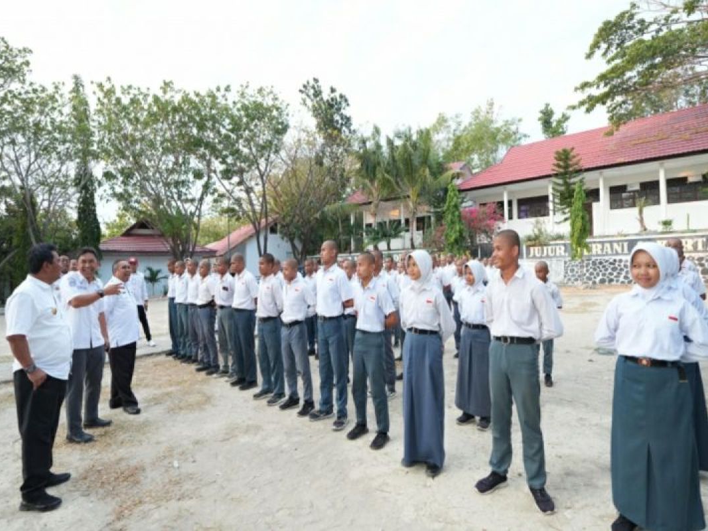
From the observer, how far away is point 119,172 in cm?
2200

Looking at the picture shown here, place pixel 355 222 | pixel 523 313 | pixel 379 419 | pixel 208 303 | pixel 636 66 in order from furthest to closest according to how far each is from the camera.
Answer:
pixel 355 222 > pixel 636 66 > pixel 208 303 > pixel 379 419 > pixel 523 313

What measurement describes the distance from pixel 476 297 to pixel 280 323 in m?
2.50

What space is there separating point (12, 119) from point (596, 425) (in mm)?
22209

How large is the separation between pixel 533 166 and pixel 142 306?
21098 mm

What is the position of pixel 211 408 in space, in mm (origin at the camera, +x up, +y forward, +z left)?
(-1789, 5614, 1787)

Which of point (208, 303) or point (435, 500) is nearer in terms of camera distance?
point (435, 500)

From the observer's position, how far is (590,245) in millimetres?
18965

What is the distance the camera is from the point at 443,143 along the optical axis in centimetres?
4187

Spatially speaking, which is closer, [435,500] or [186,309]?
[435,500]

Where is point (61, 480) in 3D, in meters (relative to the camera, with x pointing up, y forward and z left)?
(-1.79, 3.72, 2.45)

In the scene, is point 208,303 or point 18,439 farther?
point 208,303

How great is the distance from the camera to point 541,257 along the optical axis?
797 inches

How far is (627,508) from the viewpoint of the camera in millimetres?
2802

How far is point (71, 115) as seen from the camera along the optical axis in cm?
1947

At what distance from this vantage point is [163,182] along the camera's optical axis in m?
22.3

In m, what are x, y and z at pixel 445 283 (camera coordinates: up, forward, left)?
(-0.38, 9.85, -1.98)

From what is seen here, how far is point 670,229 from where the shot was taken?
18.4 metres

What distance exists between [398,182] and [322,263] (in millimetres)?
20853

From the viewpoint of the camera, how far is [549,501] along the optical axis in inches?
123

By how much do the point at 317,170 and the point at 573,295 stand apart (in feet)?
48.6

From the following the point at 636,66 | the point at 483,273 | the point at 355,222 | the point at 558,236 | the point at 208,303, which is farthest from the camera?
the point at 355,222

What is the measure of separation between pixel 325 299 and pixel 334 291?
13 cm
